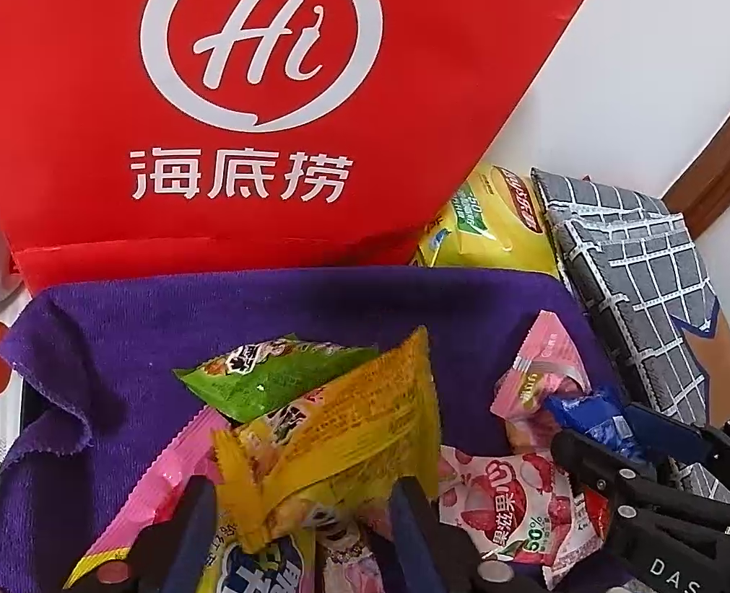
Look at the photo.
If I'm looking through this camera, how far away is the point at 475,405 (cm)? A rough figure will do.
25
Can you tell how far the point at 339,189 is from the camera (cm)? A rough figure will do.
20
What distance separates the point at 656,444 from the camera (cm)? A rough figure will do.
19
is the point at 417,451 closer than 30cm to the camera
Yes
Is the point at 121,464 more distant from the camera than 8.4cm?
Yes
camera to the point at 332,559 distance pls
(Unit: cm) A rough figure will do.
14
